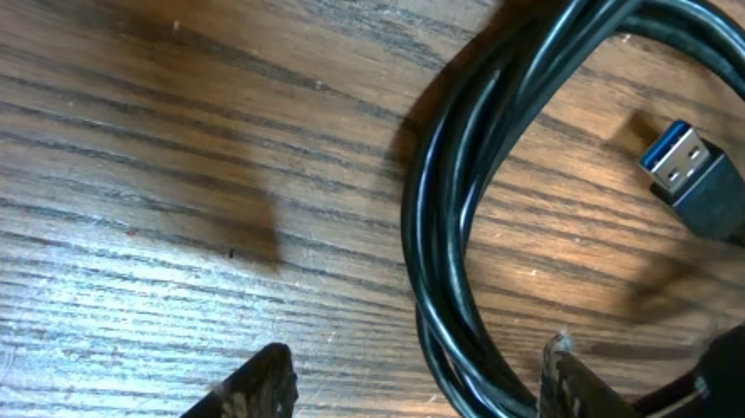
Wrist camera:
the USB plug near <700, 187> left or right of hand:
Right.
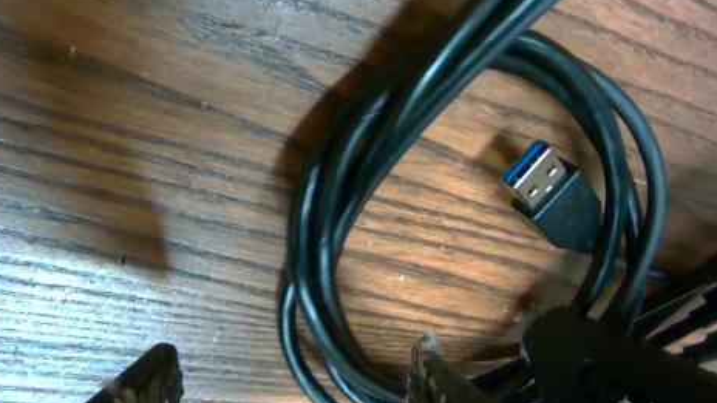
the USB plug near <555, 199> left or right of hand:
Right.
